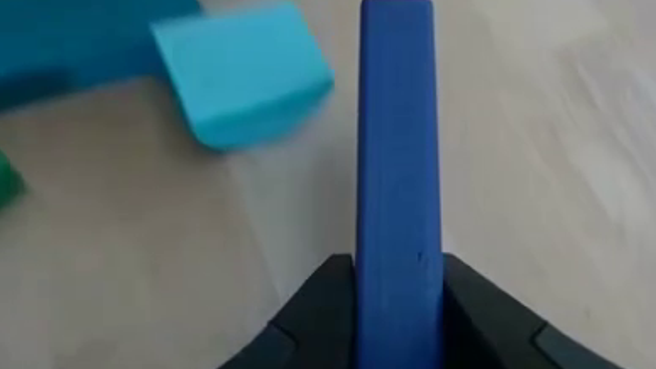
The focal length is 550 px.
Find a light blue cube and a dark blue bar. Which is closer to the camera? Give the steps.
Light blue cube: pixel (246, 66), depth ≈ 12.9 cm
Dark blue bar: pixel (399, 259), depth ≈ 9.0 cm
Compare the depths: 9.0 < 12.9
Closer to the camera: dark blue bar
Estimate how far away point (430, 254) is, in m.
0.09
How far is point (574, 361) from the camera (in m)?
0.06
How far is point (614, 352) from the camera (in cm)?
13.5
